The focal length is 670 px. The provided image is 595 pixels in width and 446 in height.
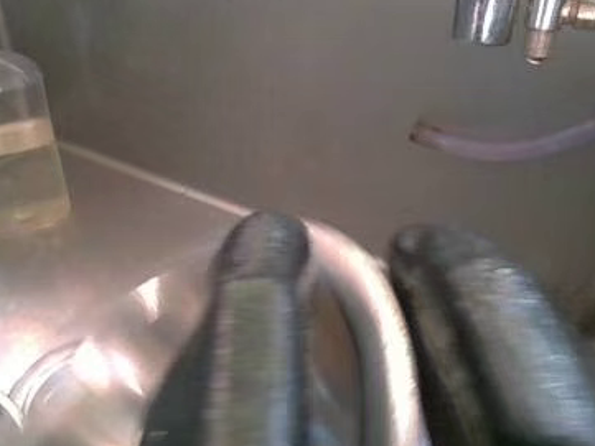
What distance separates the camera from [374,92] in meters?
0.405

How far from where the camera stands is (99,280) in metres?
0.476

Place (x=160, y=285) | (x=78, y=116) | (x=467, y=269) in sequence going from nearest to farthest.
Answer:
(x=467, y=269), (x=160, y=285), (x=78, y=116)

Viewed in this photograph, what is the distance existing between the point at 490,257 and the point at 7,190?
0.478 metres

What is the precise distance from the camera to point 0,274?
1.563ft

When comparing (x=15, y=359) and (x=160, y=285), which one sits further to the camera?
(x=15, y=359)

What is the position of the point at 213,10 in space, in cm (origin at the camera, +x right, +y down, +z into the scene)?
(-5.5, -13.9, 43.3)

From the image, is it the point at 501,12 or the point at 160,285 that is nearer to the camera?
the point at 160,285

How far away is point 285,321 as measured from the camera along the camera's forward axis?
7.1 centimetres

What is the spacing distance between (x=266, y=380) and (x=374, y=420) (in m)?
0.017

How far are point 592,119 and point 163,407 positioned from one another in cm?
33.2

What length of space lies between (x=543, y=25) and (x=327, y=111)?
0.207 m

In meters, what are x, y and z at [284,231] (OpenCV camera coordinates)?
(-0.002, 0.001, 0.094)

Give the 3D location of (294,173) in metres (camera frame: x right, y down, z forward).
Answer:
(-0.003, -0.036, 0.469)

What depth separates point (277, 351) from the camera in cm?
6.6

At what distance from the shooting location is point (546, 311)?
0.238 feet

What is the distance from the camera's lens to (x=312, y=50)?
412 mm

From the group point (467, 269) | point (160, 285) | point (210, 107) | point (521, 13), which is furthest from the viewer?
point (210, 107)

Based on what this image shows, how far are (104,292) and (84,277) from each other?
2.1cm

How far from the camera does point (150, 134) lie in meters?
0.522

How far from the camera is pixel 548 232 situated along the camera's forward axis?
1.288 ft

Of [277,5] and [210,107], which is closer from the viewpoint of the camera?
[277,5]

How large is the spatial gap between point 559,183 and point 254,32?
20.8cm
